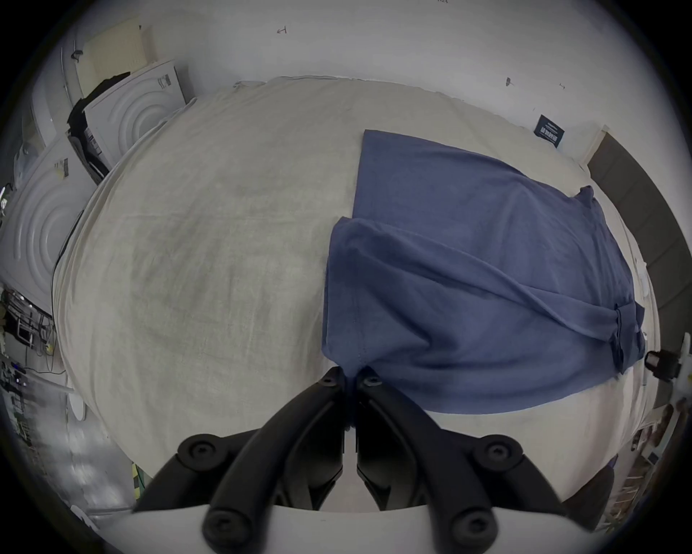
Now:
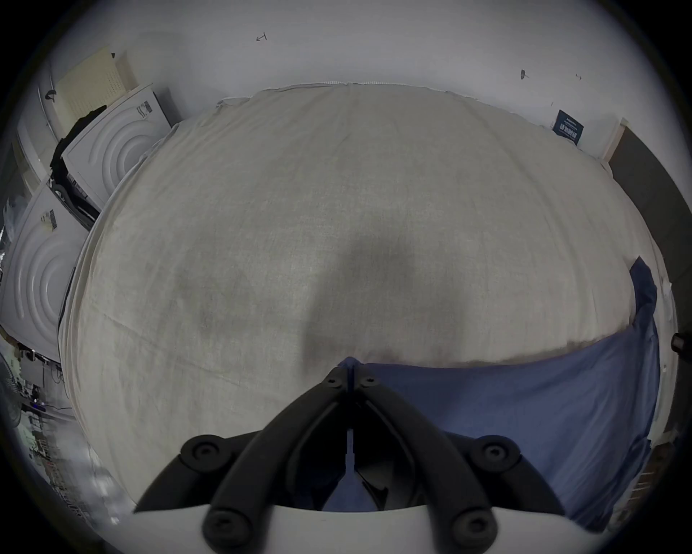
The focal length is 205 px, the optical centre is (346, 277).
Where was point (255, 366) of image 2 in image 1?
[280, 206]
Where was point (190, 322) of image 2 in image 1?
[228, 193]
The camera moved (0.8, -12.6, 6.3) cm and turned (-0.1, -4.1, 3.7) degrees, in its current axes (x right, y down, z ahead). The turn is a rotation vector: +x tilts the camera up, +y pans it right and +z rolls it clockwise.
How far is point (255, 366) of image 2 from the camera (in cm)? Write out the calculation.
Same point in image 1: (280, 206)
Lens distortion: too large to triangulate
Depth by eye ≈ 12.5 cm
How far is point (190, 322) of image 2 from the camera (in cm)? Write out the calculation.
Same point in image 1: (228, 193)
Lens distortion: too large to triangulate
Depth by eye ≈ 14.2 cm
